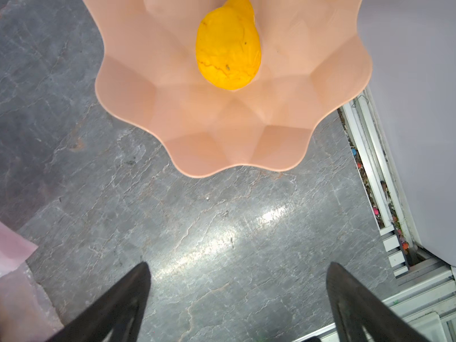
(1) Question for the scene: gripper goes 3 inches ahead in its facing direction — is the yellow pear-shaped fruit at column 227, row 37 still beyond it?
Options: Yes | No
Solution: Yes
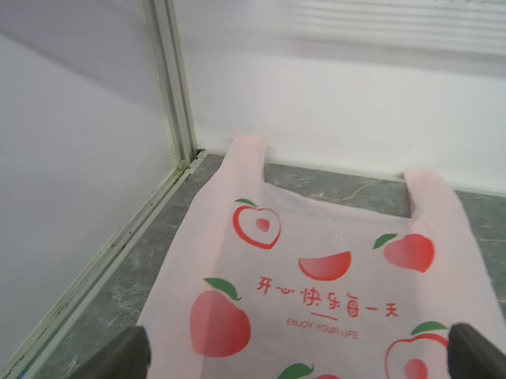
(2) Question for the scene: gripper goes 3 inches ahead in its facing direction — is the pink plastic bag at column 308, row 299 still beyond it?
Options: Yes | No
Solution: Yes
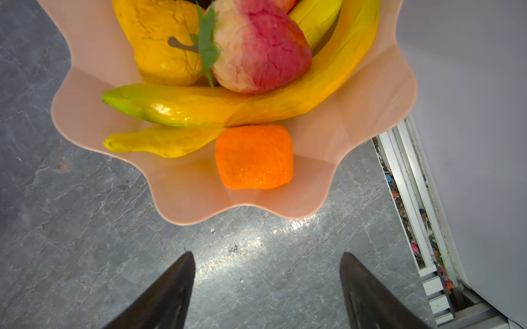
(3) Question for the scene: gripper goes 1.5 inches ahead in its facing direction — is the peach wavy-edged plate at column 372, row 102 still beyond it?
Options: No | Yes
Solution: Yes
